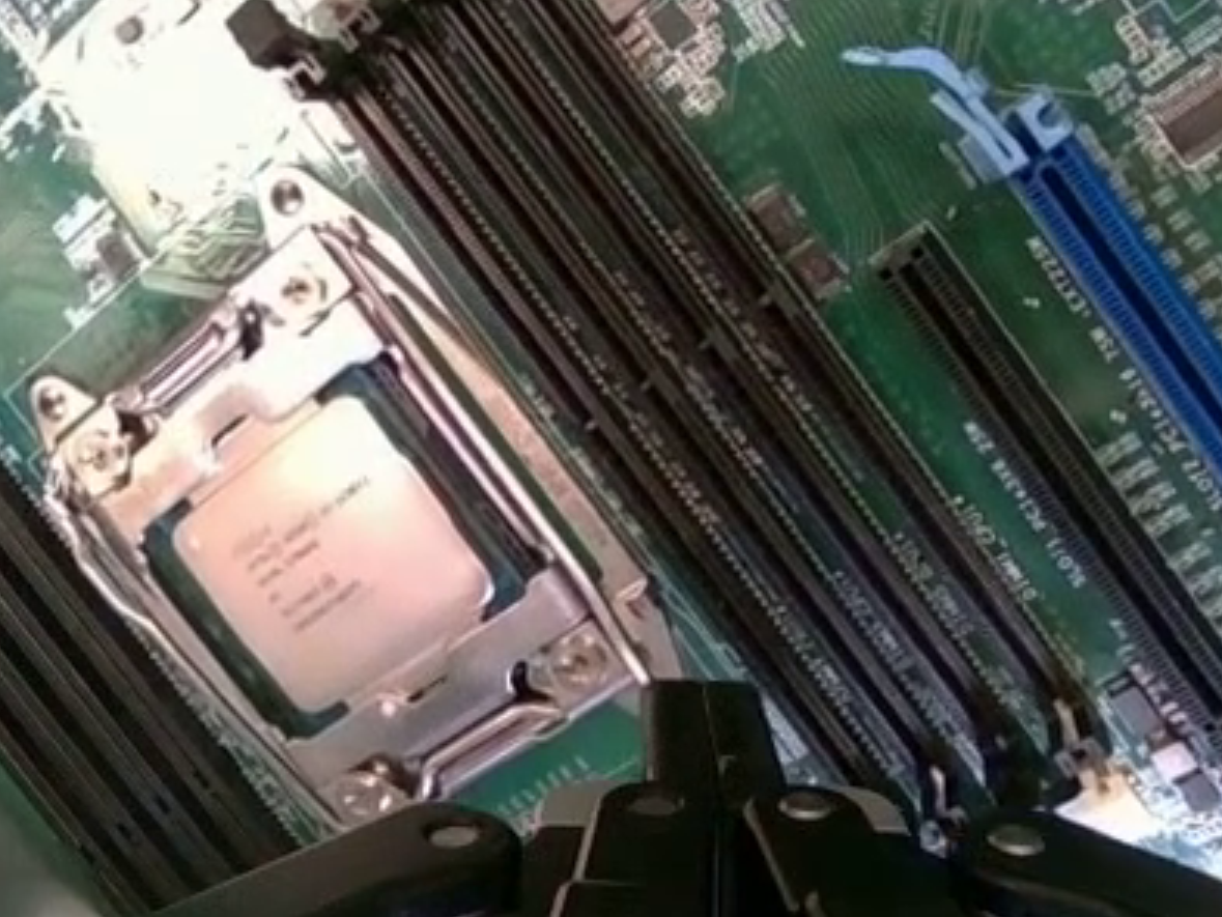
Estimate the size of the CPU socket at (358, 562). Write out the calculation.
Real size ≈ 8.1 cm
Edge pixels: (189, 334), (503, 759)
Apparent size = √((503 - 189)² + (759 - 334)²) = 528 px
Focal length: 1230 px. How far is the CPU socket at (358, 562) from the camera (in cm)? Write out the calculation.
Distance = focal length · real size / apparent size = 1230 · 8.1 / 528 = 18.9 cm
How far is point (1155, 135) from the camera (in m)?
0.153
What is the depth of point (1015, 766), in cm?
16.8
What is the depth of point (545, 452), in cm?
18.0
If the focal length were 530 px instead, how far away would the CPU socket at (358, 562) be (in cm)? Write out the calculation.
Distance = focal length · real size / apparent size = 530 · 8.1 / 528 = 8.1 cm
